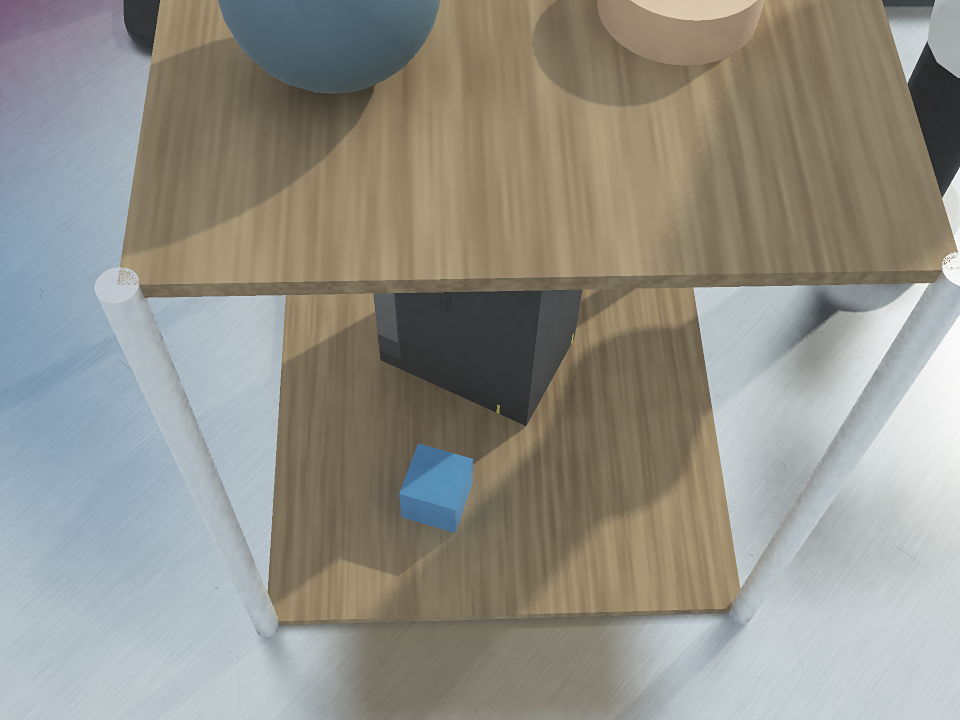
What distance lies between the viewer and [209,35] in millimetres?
375

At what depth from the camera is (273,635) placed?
58.2 cm

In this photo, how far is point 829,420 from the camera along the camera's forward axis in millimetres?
651

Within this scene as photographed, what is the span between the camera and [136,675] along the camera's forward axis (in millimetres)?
571

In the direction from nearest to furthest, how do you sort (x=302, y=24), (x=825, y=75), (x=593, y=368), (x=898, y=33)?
(x=302, y=24) → (x=825, y=75) → (x=593, y=368) → (x=898, y=33)

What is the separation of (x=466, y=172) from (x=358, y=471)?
0.999 feet

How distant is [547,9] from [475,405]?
29.7 cm

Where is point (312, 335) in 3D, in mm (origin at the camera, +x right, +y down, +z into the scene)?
(-96, -14, 666)

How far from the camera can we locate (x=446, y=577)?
0.59 m

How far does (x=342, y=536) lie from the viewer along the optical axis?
0.60m

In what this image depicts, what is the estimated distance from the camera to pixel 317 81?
33.5 cm

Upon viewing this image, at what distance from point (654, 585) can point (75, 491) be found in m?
0.31

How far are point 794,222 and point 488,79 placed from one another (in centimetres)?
10.6

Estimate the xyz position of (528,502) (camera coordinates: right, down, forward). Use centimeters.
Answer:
(2.6, 7.6, 61.5)

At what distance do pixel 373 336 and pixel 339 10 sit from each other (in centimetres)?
36.2

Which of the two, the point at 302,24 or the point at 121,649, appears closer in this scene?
the point at 302,24

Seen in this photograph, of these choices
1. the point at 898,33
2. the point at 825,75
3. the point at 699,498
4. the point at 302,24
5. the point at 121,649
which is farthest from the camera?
the point at 898,33

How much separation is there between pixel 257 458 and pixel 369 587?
0.328ft

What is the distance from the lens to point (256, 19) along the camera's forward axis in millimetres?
321

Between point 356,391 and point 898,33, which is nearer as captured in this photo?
point 356,391

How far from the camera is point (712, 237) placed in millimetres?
337

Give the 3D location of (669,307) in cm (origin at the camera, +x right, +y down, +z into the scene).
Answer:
(11.1, -3.1, 68.0)
